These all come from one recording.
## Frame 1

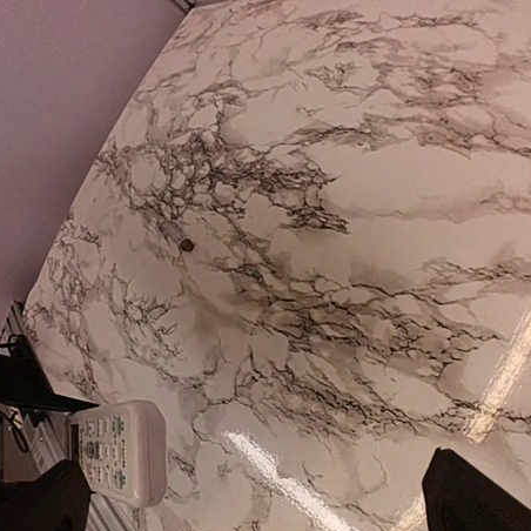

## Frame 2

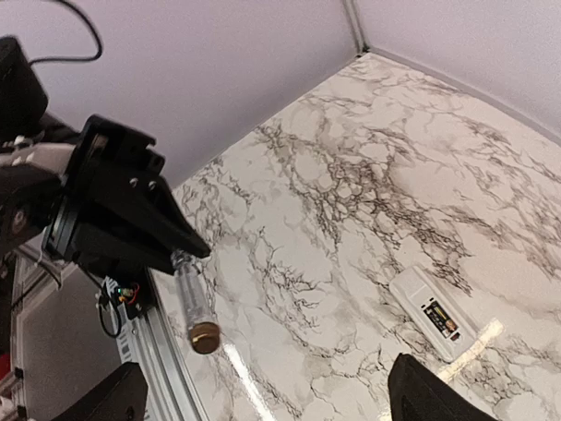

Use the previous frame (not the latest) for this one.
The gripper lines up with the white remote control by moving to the left.
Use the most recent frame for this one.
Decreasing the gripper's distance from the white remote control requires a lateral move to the right.
